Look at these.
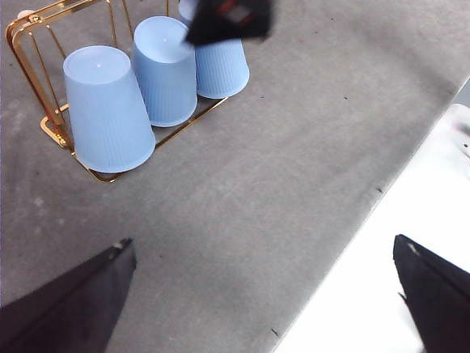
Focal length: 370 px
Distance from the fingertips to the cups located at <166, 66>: 0.287 m.
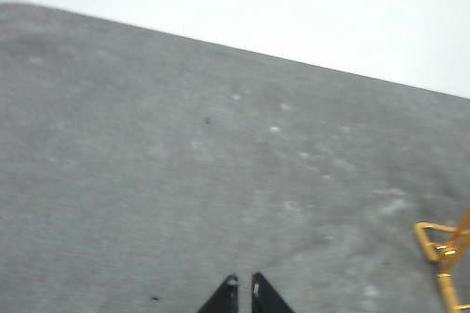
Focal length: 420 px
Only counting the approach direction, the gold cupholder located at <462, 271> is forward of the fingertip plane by 0.195 m.
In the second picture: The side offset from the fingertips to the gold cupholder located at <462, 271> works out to 0.176 m to the right.
